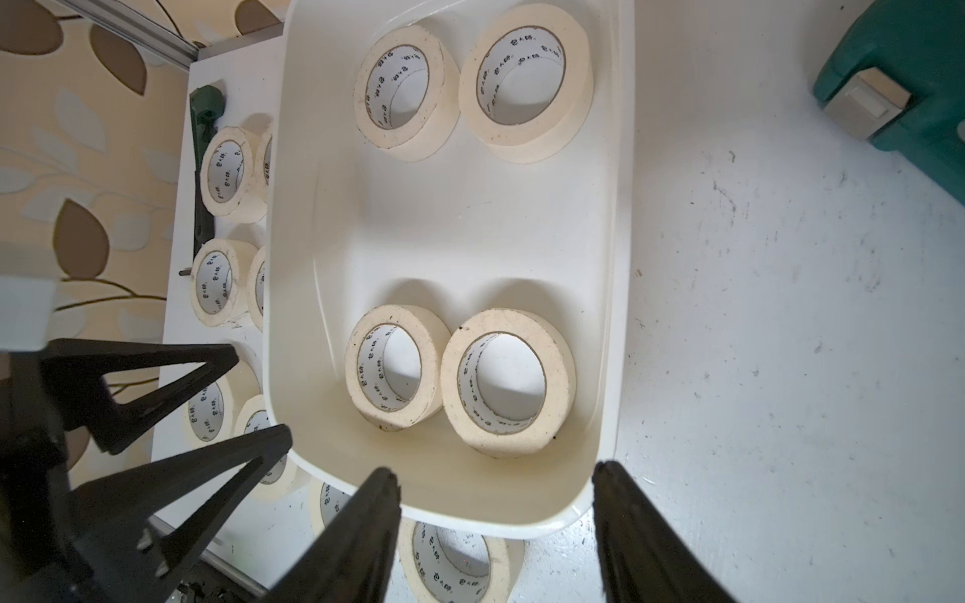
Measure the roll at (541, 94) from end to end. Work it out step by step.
Real span ≈ 12.1 cm
Endpoints: (481, 34), (577, 130)
Apparent span = √((577 - 481)² + (130 - 34)²) = 136 px
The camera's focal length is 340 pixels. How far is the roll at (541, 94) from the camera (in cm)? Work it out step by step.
Depth = focal length · real span / apparent span = 340 · 12.1 / 136 = 30.2 cm
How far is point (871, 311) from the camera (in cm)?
22.7
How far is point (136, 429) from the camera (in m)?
0.204
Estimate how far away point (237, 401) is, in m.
0.451
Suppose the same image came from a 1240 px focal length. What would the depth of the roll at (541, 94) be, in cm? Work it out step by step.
Depth = focal length · real span / apparent span = 1240 · 12.1 / 136 = 110.3 cm
